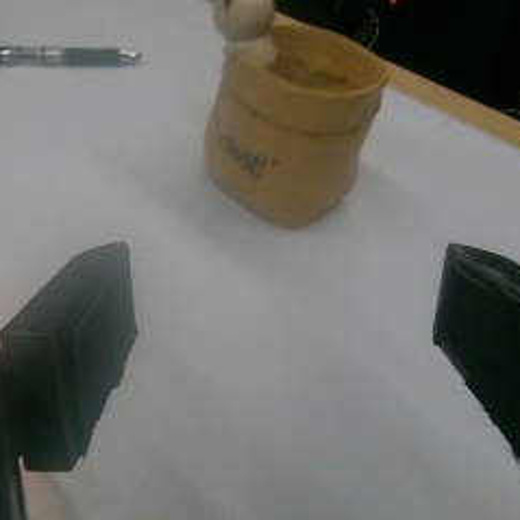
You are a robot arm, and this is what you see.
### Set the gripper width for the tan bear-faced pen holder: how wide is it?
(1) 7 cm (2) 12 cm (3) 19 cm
(1)

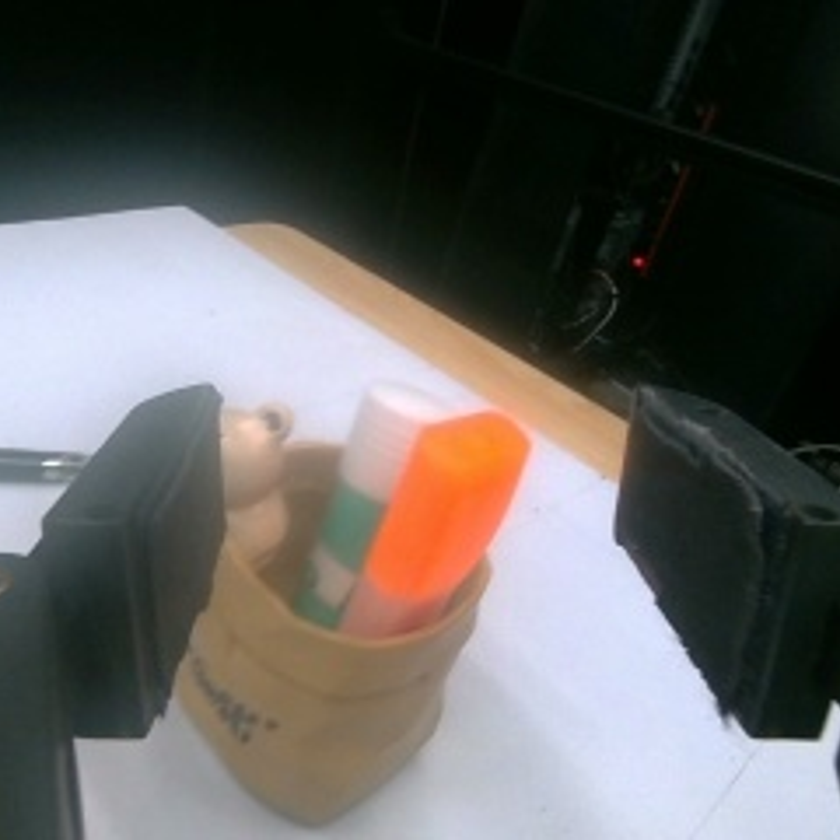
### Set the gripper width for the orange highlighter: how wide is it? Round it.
2 cm

